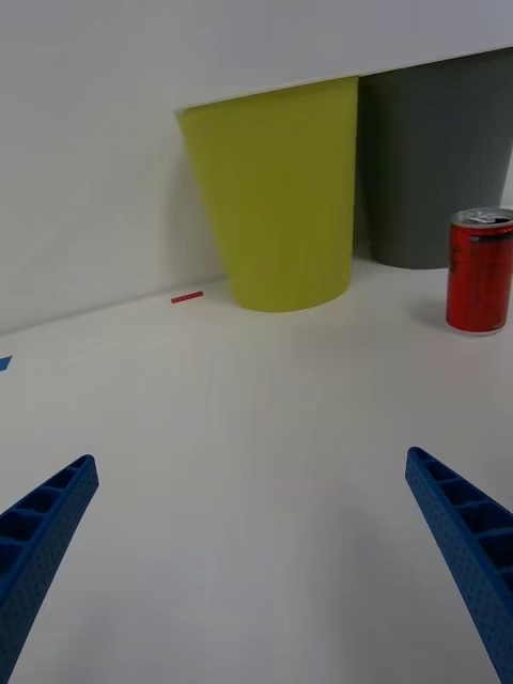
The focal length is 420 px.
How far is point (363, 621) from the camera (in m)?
0.192
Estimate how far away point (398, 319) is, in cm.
43.7
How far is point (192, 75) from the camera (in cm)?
50.8
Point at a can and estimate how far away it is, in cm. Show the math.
Pixel: (480, 271)
Edges: (477, 333), (482, 208)
Apparent span = sqrt((482 - 477)**2 + (333 - 208)**2) = 125 px
Actual span ~ 11.1 cm
Distance = focal length * actual span / apparent span = 420 * 11.1 / 125 = 37.3 cm
